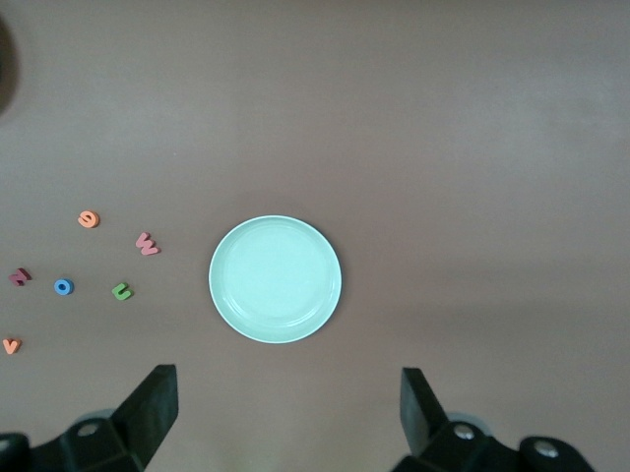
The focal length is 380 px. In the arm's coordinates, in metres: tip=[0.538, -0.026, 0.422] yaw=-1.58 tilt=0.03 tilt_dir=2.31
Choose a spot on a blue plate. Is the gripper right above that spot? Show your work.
Blue plate: pixel (274, 279)
Spot straight below the gripper: (314, 239)
Error right in the image ≈ -0.062 m
Error up in the image ≈ -0.064 m
Image right, in the arm's axes = (cos(yaw), sin(yaw)) = (cos(-1.58), sin(-1.58)) = (-0.009, -1.000)
Image up, in the arm's axes = (-sin(yaw), cos(yaw)) = (1.000, -0.009)
Move = error right × image right + error up × image up = -0.062 × (-0.009, -1.000) + (-0.064) × (1.000, -0.009) = (-0.063, 0.063) m
New position = tip + move = (0.538, -0.026) + (-0.063, 0.063) = (0.475, 0.037) m
Distance to move = √((-0.063)² + 0.063²) = 0.089 m
Lined up (within 0.02 m)? 0.089 ≥ 0.02, so no
